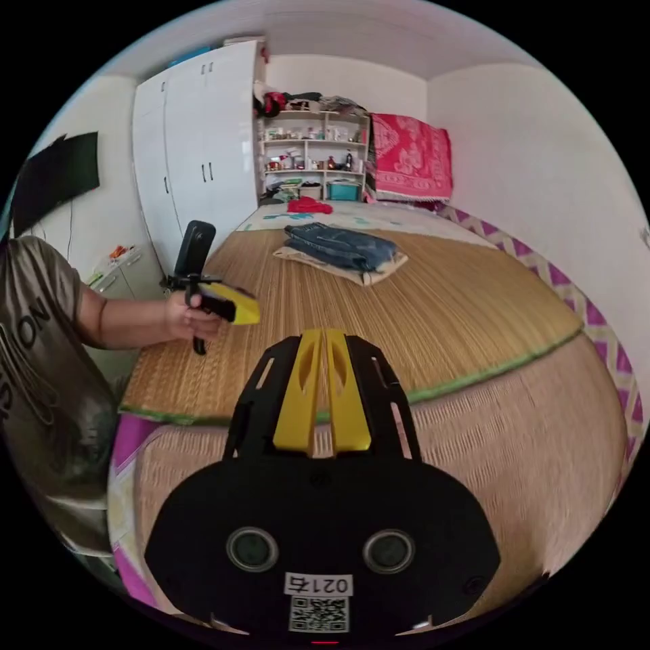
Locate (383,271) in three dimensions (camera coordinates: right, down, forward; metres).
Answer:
(0.177, -0.200, 0.594)

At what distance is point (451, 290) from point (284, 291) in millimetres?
537

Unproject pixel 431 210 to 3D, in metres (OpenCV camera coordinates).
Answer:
(1.232, -1.463, 1.856)

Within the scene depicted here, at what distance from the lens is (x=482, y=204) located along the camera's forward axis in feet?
4.137

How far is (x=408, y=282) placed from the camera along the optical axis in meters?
0.581

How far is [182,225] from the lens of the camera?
155.1cm

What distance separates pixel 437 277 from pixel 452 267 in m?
0.190

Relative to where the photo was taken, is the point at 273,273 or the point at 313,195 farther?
the point at 313,195

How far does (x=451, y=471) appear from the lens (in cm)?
21.1

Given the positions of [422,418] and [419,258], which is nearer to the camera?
[422,418]

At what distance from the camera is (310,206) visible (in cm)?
136.4

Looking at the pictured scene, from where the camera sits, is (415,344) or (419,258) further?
(419,258)

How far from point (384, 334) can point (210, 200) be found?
2.118m

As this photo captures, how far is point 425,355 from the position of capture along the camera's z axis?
37.0 cm

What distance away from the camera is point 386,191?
1703 millimetres

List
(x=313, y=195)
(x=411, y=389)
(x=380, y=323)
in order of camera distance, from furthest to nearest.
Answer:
1. (x=313, y=195)
2. (x=380, y=323)
3. (x=411, y=389)

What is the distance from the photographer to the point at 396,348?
1.252 ft

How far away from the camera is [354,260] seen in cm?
59.2

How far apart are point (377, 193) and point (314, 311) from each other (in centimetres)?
201.8

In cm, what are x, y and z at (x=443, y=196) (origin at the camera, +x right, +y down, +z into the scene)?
(130.7, -156.5, 165.0)

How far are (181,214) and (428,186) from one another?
271.7 centimetres

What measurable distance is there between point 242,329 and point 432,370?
0.408m

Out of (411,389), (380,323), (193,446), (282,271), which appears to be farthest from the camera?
(282,271)
